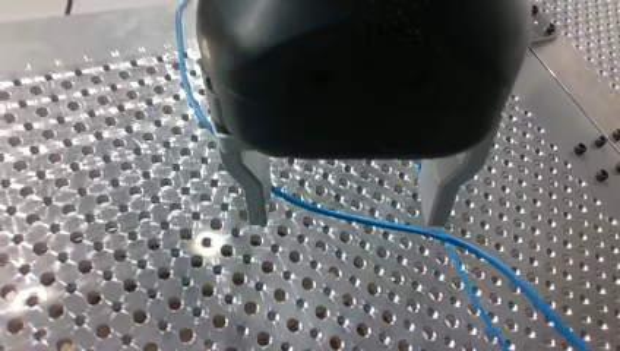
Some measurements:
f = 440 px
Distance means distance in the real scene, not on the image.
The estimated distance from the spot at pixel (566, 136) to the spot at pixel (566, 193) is 6.8 centimeters.
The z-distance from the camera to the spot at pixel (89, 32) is 35.1 centimeters.
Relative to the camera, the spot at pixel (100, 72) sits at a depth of 33.5 centimeters.
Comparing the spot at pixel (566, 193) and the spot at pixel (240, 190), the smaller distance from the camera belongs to the spot at pixel (240, 190).
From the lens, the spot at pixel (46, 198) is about 28.0 centimeters away.
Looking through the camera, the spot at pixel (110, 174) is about 29.6 centimeters away.
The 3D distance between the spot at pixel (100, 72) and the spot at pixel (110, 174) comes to 9.1 centimeters.
